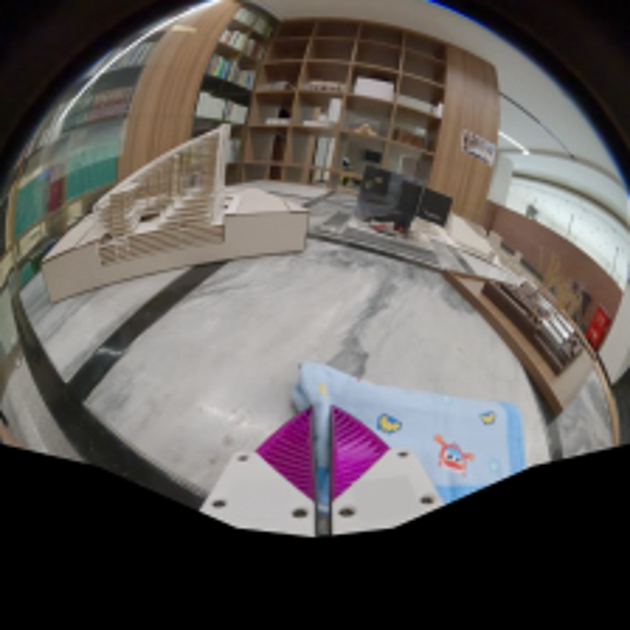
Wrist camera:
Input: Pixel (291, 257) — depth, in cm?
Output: 47.1 cm
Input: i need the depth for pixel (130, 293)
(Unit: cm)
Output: 29.6 cm
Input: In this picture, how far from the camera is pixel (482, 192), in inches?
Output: 81.2 in
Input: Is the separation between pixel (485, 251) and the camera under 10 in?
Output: no
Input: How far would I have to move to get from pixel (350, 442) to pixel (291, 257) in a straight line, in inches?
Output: 16.1 in
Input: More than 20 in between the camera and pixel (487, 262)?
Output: yes
